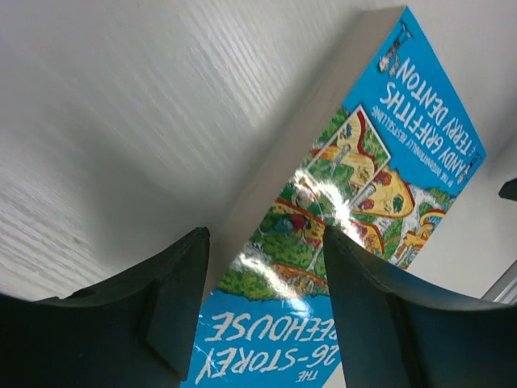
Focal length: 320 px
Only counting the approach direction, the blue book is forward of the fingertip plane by 1.1in.
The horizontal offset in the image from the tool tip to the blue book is 2.3in right.
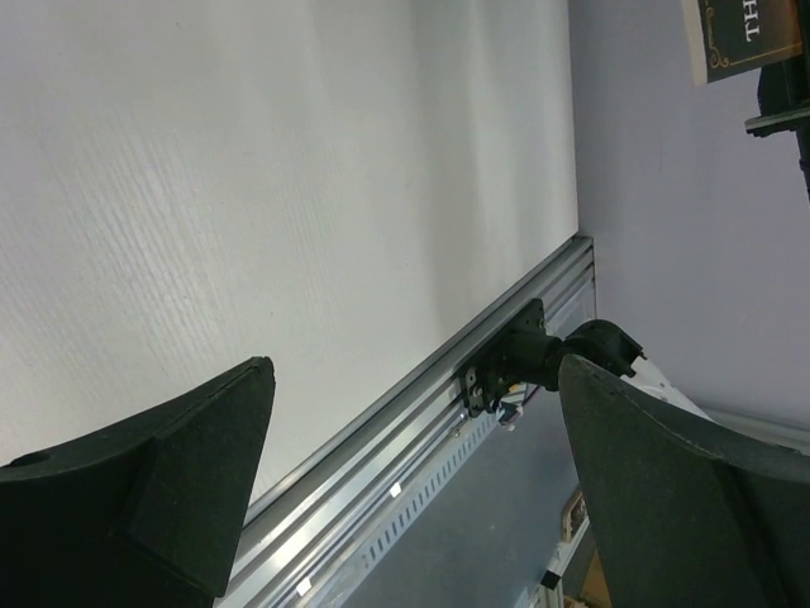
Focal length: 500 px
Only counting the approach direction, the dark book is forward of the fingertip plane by 9.6in.
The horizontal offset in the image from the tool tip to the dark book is 7.9in right.
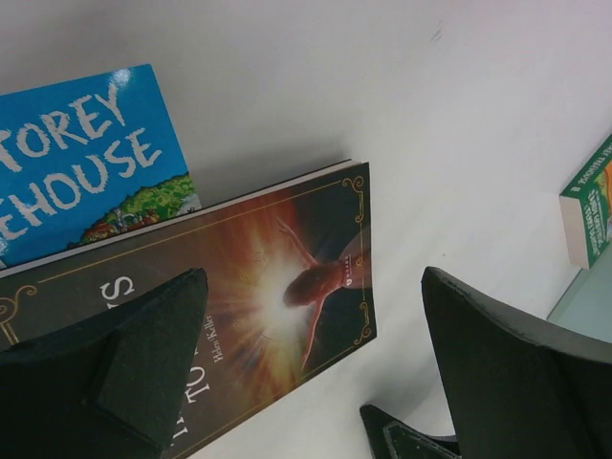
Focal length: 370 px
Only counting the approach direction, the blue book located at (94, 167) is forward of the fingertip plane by 1.8in.
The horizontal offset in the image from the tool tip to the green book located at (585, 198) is 12.2in right.
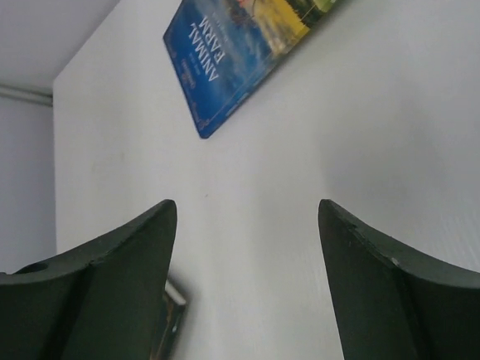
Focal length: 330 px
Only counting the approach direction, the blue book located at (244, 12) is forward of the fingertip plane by 8.1in.
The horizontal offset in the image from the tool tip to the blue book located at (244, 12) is 0.2in left.
